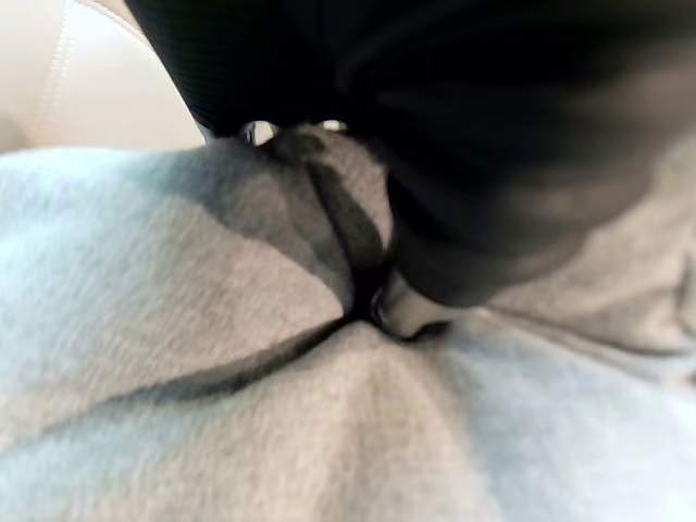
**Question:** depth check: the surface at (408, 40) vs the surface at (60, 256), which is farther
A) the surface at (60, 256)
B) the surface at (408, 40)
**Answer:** A

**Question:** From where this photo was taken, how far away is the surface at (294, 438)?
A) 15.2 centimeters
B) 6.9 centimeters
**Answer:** B

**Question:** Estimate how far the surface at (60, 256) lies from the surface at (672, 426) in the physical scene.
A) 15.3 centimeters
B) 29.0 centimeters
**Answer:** A

